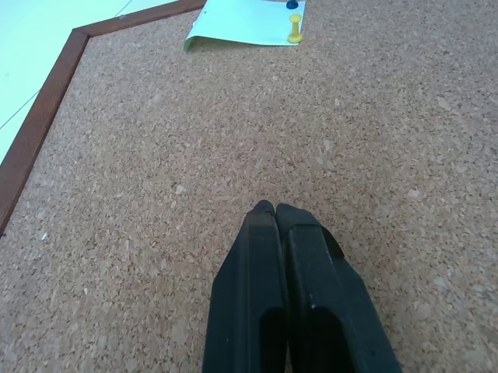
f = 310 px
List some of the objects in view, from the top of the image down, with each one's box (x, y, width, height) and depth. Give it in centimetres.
cork board: [0, 0, 498, 372]; 12.3 cm
light green paper: [184, 0, 122, 51]; 19.0 cm
yellow push pin: [288, 14, 15, 30]; 16.7 cm

